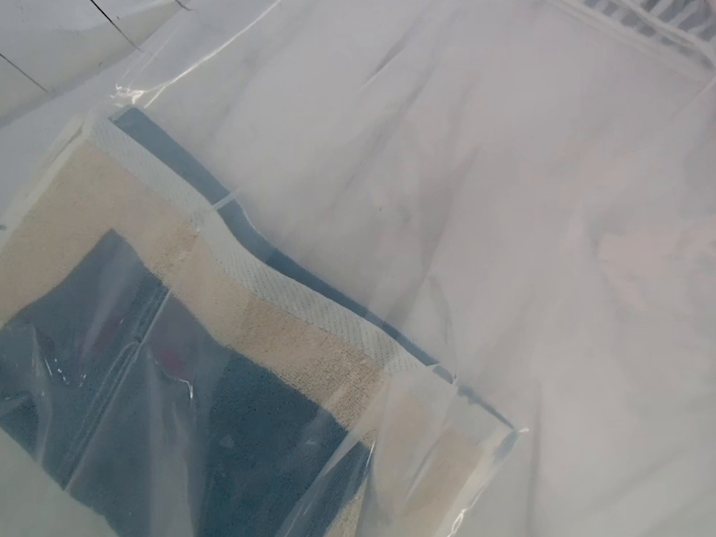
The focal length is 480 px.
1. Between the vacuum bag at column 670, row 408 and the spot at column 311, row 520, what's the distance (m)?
Around 0.204 metres, point to point.
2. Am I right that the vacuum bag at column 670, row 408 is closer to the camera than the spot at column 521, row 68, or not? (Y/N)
Y
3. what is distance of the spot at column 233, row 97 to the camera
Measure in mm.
392 millimetres, roughly.
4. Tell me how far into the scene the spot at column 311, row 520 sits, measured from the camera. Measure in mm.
264 millimetres or so.
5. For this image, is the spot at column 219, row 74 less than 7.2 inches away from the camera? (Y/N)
N
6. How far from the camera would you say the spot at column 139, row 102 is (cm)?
It's roughly 41.9 centimetres from the lens.
